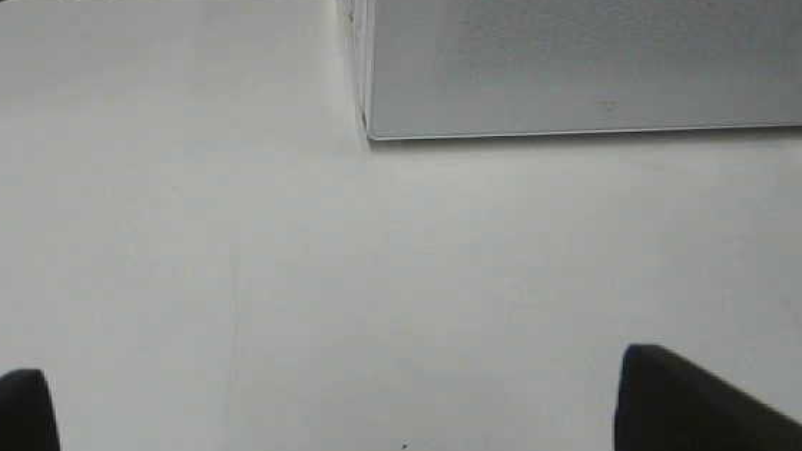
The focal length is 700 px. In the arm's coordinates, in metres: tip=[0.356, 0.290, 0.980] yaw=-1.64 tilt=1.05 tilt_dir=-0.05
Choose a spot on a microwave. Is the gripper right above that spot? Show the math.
Microwave: at (494, 29)
Going straight down, the gripper lands: below the image
Gap right in the image ≈ 0.104 m
Gap up in the image ≈ 0.355 m
Image right, in the arm's axes = (cos(yaw), sin(yaw)) = (cos(-1.64), sin(-1.64)) = (-0.069, -0.998)
Image up, in the arm's axes = (-sin(yaw), cos(yaw)) = (0.998, -0.069)
Move = gap right × image right + gap up × image up = 0.104 × (-0.069, -0.998) + 0.355 × (0.998, -0.069) = (0.347, -0.128) m
Goal = tip + move = (0.356, 0.290) + (0.347, -0.128) = (0.703, 0.162) m
Distance to move = √(0.347² + (-0.128)²) = 0.370 m
Lined up (within 0.02 m)? 0.370 ≥ 0.02, so no
